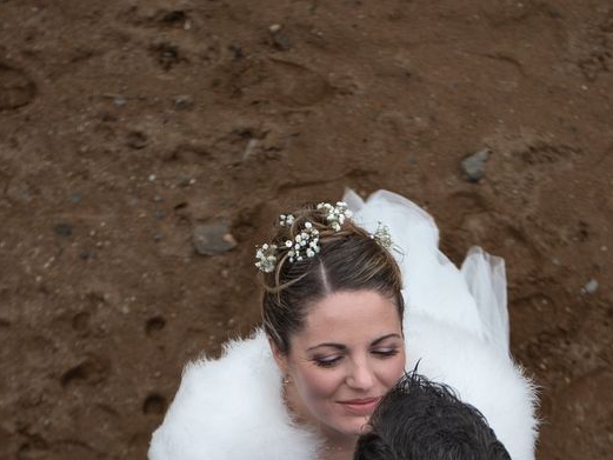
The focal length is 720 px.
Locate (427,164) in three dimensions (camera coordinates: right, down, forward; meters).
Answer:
(0.63, -0.34, 3.73)

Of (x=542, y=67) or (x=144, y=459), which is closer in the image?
(x=144, y=459)

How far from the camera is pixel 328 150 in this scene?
12.2ft

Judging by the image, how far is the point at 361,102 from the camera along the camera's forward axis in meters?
3.87

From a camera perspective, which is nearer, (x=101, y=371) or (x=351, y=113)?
(x=101, y=371)

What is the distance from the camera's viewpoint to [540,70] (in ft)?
13.1

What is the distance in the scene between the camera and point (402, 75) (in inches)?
156

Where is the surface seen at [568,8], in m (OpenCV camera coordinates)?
(1.55, -1.31, 4.23)

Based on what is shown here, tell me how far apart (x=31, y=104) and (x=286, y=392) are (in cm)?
231

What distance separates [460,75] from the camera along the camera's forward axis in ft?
13.0

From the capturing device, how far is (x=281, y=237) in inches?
90.4

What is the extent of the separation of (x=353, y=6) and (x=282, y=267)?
2374 mm

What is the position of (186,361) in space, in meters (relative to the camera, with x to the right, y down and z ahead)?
(-0.55, 0.60, 3.27)

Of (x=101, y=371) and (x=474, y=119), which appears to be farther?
(x=474, y=119)

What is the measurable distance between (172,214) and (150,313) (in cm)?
52

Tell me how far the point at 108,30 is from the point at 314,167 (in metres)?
1.42

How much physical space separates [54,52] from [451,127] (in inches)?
86.0

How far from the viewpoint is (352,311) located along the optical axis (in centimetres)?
210

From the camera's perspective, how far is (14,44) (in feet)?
12.7

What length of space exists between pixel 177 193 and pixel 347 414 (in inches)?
73.3

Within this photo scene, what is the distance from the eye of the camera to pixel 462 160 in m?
3.73
